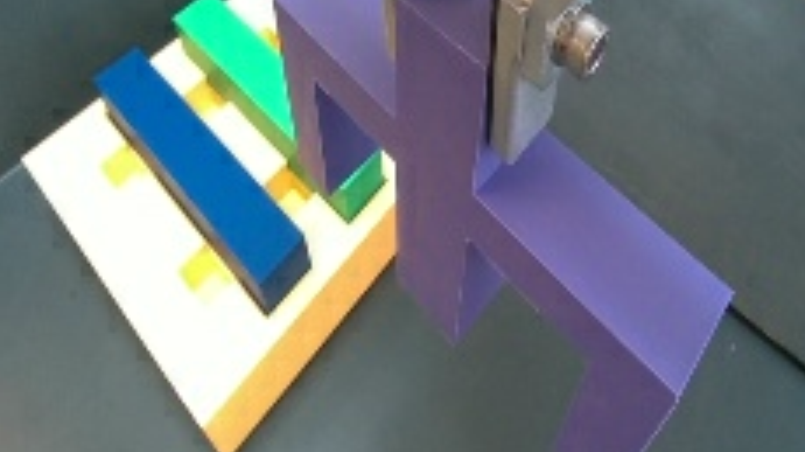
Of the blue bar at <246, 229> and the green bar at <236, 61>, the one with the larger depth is the green bar.
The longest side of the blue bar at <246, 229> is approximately 197 mm.
